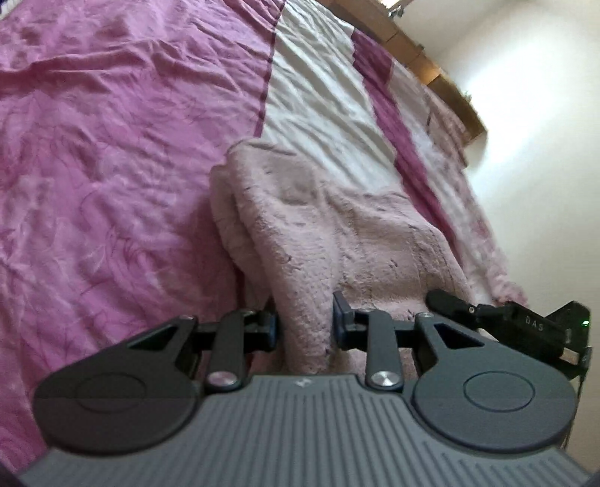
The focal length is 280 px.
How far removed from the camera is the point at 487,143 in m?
1.859

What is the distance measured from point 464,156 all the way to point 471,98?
1.520 metres

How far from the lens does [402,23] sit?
209.9 centimetres

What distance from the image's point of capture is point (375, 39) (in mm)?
1931

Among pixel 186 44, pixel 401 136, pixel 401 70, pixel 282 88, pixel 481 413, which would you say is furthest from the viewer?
pixel 401 70

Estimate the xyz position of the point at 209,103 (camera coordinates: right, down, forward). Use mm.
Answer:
(-101, -135, 263)

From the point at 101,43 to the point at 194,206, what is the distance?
9.10 inches

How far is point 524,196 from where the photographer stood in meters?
1.505

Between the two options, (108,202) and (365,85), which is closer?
(108,202)

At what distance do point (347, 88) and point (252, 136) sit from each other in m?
0.412

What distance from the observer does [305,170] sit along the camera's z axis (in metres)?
0.206

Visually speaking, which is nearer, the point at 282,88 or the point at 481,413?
the point at 481,413

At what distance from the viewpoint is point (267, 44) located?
0.442 m

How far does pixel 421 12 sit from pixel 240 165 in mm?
3068

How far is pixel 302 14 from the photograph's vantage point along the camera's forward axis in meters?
0.644

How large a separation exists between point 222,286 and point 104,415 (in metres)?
0.141

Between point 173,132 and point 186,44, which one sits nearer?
point 173,132

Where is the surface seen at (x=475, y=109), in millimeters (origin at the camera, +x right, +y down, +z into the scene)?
(1563, -1105, 2017)

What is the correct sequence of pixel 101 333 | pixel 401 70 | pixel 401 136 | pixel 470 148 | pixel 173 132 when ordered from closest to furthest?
pixel 101 333
pixel 173 132
pixel 401 136
pixel 401 70
pixel 470 148

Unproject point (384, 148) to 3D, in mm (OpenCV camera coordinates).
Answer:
(154, -159, 508)

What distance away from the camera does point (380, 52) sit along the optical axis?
868 mm

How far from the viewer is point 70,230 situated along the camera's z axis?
0.121 meters

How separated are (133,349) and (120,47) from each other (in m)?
0.293
